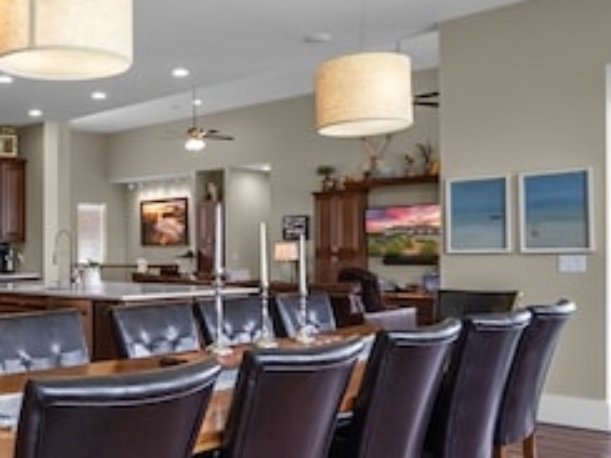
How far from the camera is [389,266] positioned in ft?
27.8

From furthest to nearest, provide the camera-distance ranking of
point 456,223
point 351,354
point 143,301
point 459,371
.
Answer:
1. point 456,223
2. point 143,301
3. point 459,371
4. point 351,354

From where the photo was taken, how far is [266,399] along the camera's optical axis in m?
1.80

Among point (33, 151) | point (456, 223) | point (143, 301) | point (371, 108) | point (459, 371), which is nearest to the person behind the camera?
point (459, 371)

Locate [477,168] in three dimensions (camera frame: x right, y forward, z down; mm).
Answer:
(1184, 5700, -433)

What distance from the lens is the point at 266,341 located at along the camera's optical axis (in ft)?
10.5

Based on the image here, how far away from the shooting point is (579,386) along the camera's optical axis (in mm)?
5296

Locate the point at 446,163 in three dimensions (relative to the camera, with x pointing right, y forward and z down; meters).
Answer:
(1.00, 5.84, -0.49)

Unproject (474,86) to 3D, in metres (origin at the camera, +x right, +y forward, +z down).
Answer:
(1.16, 5.71, -1.04)

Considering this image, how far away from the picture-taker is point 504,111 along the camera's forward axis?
18.4ft

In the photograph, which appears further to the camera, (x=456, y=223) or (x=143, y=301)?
(x=456, y=223)

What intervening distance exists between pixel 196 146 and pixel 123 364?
658 centimetres

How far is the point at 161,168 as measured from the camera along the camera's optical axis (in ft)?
35.6

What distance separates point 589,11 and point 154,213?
7434mm

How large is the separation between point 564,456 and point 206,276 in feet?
19.2

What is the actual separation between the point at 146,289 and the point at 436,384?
13.0 feet

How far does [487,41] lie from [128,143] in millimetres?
7001

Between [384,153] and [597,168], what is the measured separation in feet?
12.0

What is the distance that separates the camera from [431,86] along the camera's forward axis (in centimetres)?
860

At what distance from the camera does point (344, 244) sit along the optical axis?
877 cm

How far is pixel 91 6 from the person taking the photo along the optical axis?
200cm

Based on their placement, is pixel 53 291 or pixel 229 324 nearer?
pixel 229 324

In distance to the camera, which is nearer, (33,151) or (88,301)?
(88,301)
